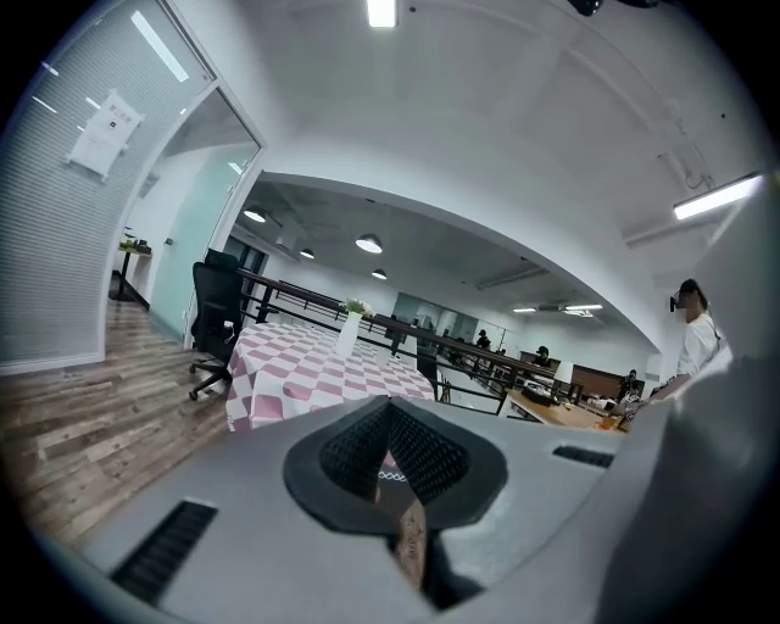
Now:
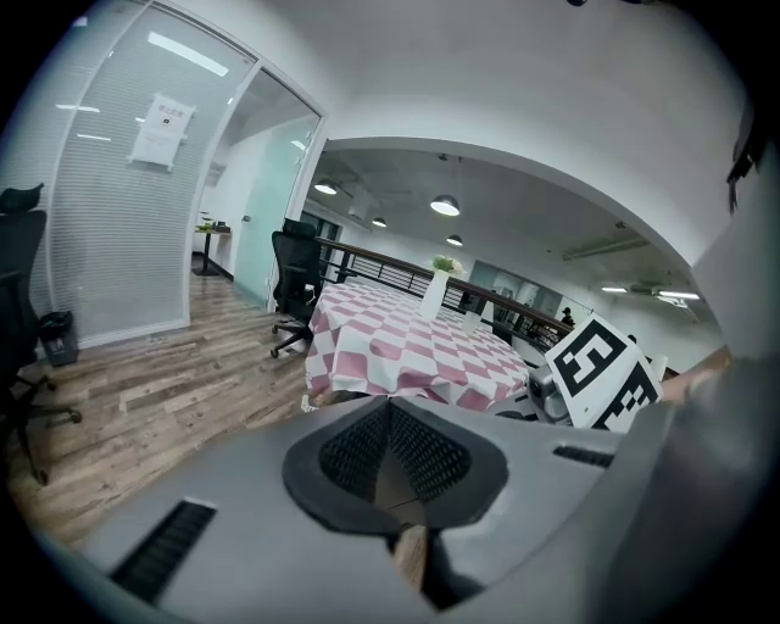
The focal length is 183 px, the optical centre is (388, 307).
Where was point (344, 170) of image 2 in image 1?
[276, 198]
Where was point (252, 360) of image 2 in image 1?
[171, 402]
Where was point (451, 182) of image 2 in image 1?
[379, 220]
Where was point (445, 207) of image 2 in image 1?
[369, 245]
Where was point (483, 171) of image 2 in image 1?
[406, 213]
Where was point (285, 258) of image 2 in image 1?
[205, 293]
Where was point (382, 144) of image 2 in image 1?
[313, 183]
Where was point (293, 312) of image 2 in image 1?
[211, 350]
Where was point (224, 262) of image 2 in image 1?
[141, 287]
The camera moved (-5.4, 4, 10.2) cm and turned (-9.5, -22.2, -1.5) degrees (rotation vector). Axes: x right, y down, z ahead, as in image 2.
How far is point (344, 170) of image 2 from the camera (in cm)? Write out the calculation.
In image 1: (276, 198)
Lens distortion: too large to triangulate
Depth by eye: about 436.4 cm
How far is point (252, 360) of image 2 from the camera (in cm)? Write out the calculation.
In image 1: (171, 402)
Lens distortion: too large to triangulate
Depth by eye: about 116.2 cm
